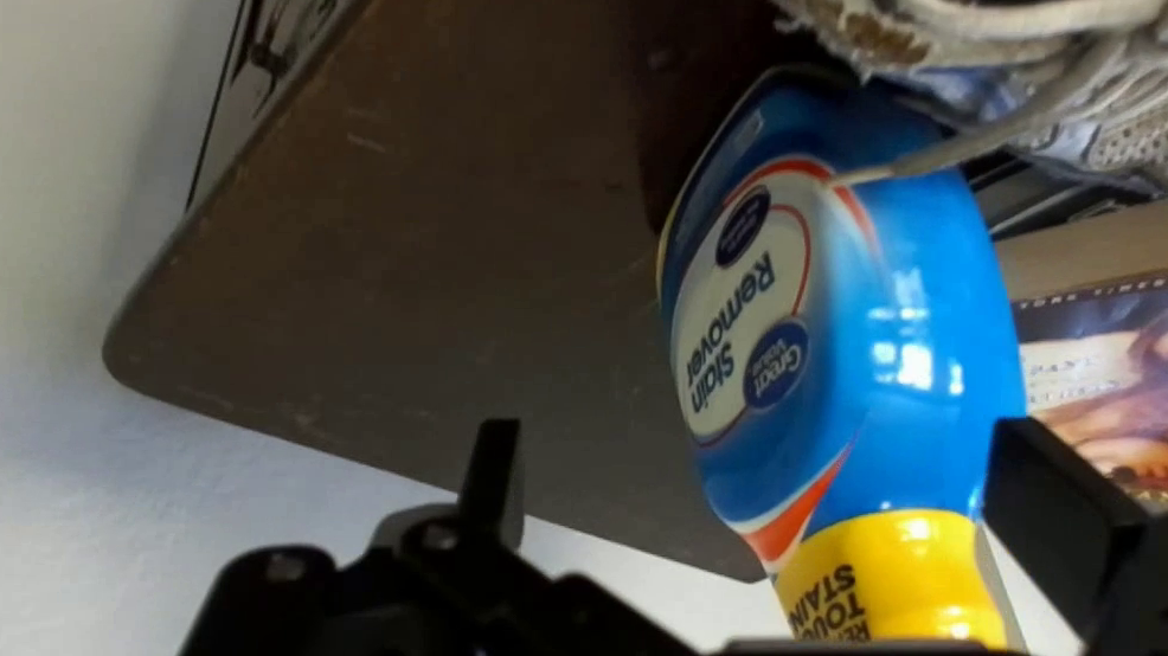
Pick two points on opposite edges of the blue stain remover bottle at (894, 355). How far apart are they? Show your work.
Physical size ≈ 9.8 cm
Endpoints: (677, 396), (1015, 333)
Apparent size = sqrt((1015 - 677)^2 + (396 - 333)^2) = 344 px
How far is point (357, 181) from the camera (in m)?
0.310
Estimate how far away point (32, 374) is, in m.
0.622
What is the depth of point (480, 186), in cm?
31.8
